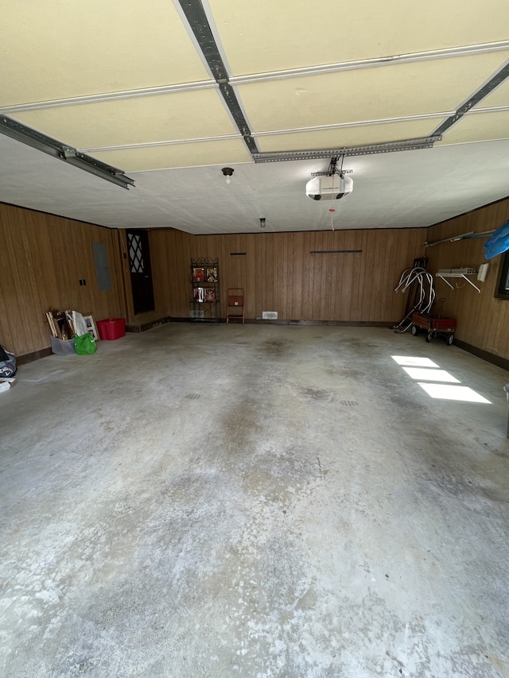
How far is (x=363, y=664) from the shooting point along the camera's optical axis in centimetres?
98

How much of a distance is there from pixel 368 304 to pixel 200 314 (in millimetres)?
4501

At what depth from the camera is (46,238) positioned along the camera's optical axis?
461cm

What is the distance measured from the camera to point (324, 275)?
6.93 m

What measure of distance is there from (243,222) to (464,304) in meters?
4.39

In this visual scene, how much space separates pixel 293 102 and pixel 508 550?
2667 millimetres

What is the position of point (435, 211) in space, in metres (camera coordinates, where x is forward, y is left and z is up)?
(4.68, -3.10, 2.19)

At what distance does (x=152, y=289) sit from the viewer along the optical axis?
7777 mm

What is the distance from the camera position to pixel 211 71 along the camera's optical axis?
1.34 m

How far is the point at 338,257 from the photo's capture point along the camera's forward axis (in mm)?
6773

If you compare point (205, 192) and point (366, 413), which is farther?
point (205, 192)

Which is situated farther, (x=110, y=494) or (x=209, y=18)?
(x=110, y=494)

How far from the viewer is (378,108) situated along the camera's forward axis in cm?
166

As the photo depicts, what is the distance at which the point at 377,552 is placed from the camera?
1.37m

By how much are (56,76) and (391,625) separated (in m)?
2.89

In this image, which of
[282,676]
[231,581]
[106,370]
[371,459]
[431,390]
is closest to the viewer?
[282,676]

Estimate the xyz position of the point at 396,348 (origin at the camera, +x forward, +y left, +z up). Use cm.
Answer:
(495, -257, -17)

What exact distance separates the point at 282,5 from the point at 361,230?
6235 mm

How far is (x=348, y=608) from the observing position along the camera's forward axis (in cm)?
114

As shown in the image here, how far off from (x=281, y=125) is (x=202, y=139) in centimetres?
61

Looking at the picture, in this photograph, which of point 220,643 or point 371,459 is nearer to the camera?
point 220,643

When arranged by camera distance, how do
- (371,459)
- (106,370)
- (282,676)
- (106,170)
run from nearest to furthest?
(282,676)
(371,459)
(106,170)
(106,370)

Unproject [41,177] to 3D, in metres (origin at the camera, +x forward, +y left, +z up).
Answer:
(2.88, 2.24, 1.70)
